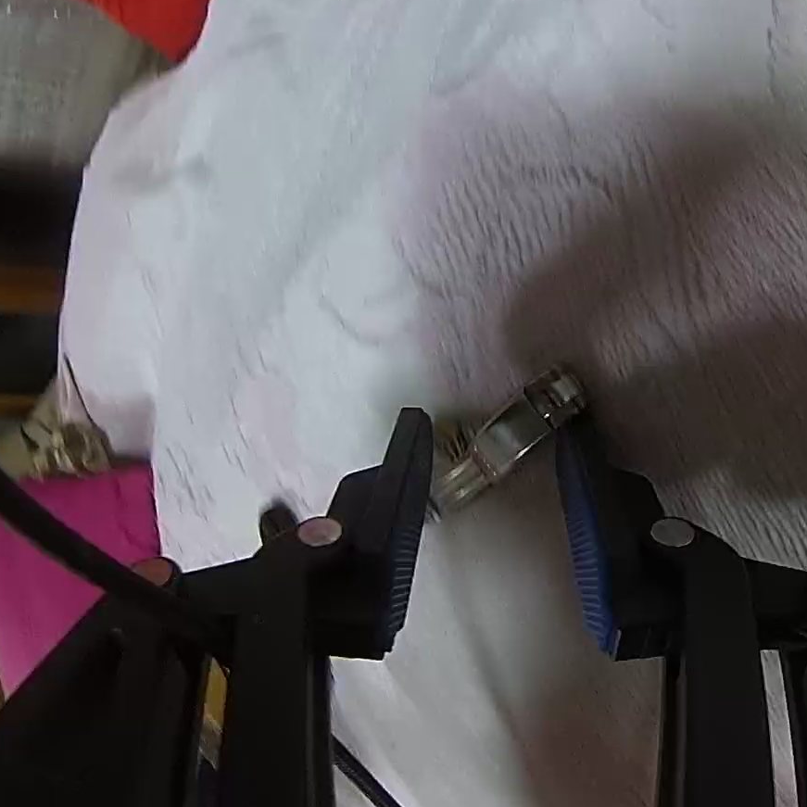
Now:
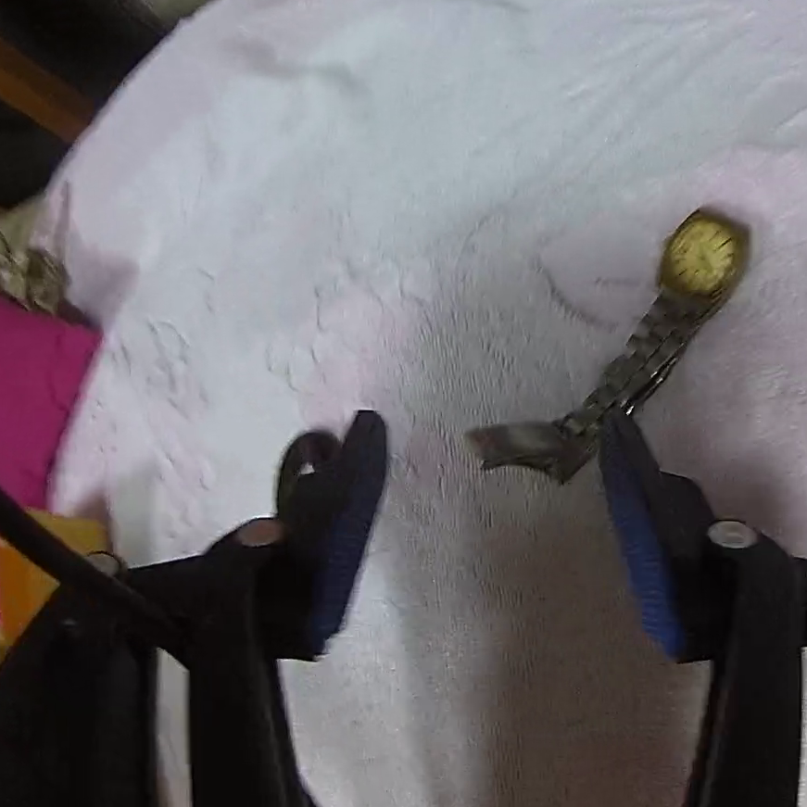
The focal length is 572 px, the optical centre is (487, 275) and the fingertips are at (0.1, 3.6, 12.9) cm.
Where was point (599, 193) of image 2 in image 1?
[347, 205]
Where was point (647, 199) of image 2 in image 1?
[376, 197]
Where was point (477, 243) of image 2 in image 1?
[287, 298]
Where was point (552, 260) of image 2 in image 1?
[330, 292]
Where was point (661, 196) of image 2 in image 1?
[385, 188]
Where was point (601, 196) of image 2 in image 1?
[348, 209]
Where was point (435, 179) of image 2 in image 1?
[265, 239]
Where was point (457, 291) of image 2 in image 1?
[290, 349]
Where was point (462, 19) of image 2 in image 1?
[247, 72]
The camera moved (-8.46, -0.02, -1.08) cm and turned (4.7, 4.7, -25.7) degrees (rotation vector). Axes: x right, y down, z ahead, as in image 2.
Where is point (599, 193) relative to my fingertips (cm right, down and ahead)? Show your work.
Same point in image 1: (347, 205)
Lens distortion: small
Without the rotation = (347, 205) rotated by (-4.7, -4.7, 25.7) degrees = (334, 185)
Parallax in x = 334 - 599 = -265 px
Pixels from centre = 334 - 487 = -153 px
Depth = (focal length * move right - pixels from centre * move ahead) / parallax = (572 * (-8.46) - (-153) * (-1.08)) / (-265) = (-4839.12 - 165.24) / (-265) = -5004.36 / (-265) = 18.9 cm
Right of the camera = (x - centre x) * depth / focal length = (599 - 487) * 18.9 / 572 = 3.7 cm
Down from the camera = (y - centre y) * depth / focal length = (193 - 275) * 18.9 / 572 = -2.7 cm
Offset = (right, down, depth) - fingertips = (3.7, -2.7, 18.9) - (0.1, 3.6, 12.9) = (3.6, -6.3, 6.0) cm
Between the fingers? no
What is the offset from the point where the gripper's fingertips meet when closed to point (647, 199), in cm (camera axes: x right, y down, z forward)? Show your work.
Same point in image 1: (376, 197)
Lens distortion: small
Without the rotation = (376, 197) rotated by (-4.7, -4.7, 25.7) degrees = (365, 191)
Parallax in x = 365 - 647 = -282 px
Pixels from centre = 365 - 487 = -122 px
Depth = (focal length * move right - pixels from centre * move ahead) / parallax = (572 * (-8.46) - (-122) * (-1.08)) / (-282) = (-4839.12 - 131.76) / (-282) = -4970.88 / (-282) = 17.6 cm
Right of the camera: about 5.1 cm
Down from the camera: about -2.4 cm
Offset = (right, down, depth) - fingertips = (5.1, -2.4, 17.6) - (0.1, 3.6, 12.9) = (5.0, -6.0, 4.7) cm
Between the fingers? no
